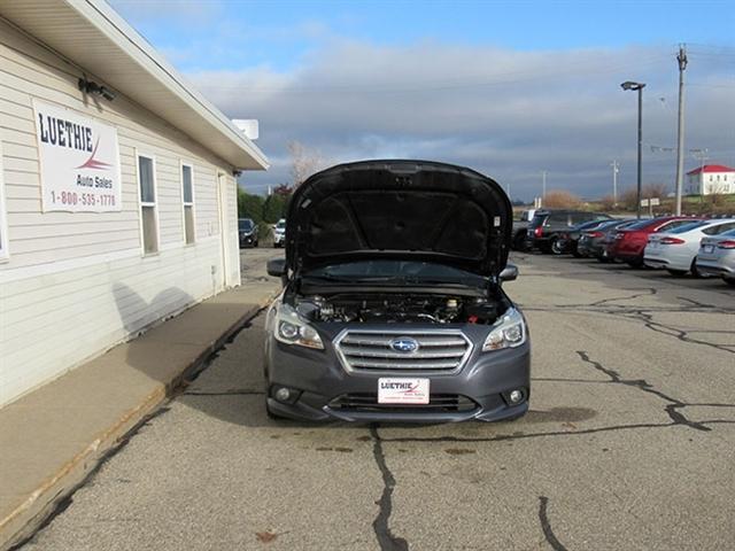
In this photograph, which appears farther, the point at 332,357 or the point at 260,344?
the point at 260,344

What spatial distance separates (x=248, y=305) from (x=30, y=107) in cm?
639

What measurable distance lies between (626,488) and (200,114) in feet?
27.7

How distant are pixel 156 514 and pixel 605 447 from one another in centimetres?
305

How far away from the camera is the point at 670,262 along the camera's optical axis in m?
18.0

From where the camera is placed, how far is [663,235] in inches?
728

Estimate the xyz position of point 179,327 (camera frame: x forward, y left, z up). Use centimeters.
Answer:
(973, 266, -74)

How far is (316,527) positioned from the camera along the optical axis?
367 centimetres

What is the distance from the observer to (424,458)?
4676mm

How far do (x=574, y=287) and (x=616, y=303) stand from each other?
308cm

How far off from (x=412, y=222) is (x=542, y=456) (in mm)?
2732

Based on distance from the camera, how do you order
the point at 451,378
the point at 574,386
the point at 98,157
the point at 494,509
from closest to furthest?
the point at 494,509 < the point at 451,378 < the point at 574,386 < the point at 98,157

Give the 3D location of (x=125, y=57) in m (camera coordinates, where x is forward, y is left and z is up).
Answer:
(7.25, 2.55, 2.30)

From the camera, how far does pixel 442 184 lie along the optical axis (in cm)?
617

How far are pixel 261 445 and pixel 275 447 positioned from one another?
0.11 meters

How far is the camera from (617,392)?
644 centimetres

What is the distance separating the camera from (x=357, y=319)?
535 centimetres

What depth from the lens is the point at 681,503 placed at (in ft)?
12.8

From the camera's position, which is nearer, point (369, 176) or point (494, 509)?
point (494, 509)

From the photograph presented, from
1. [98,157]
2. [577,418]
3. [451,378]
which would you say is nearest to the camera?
[451,378]

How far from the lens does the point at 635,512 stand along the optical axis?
3799 millimetres

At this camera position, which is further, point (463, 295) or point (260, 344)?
point (260, 344)

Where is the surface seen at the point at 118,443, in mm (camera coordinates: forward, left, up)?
(5062, 1830, -1238)
